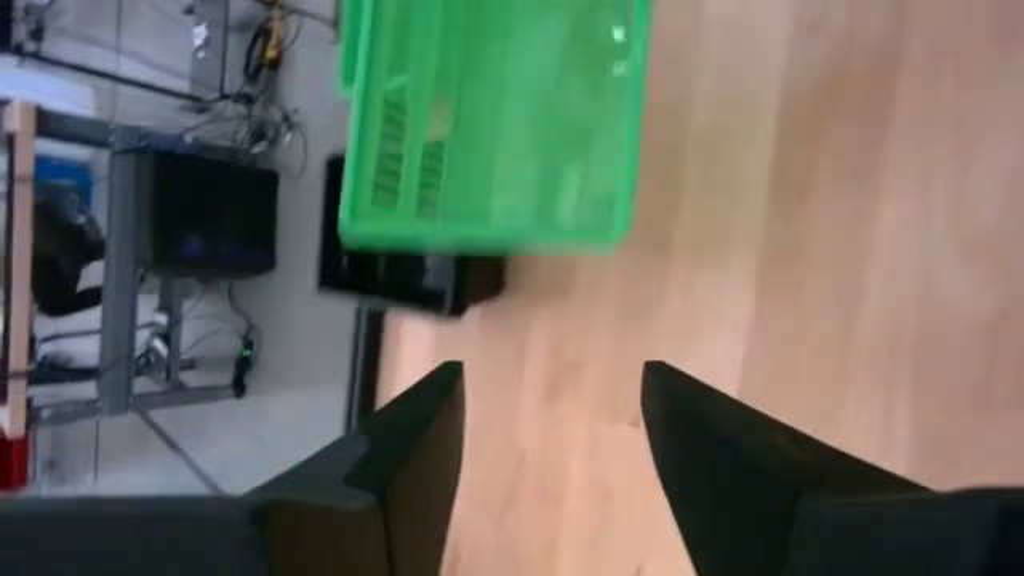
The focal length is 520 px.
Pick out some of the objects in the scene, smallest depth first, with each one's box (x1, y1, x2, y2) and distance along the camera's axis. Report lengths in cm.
black box: [318, 155, 506, 317]; 39.8 cm
metal frame rack: [0, 101, 243, 440]; 167.4 cm
blue object: [35, 157, 93, 206]; 203.1 cm

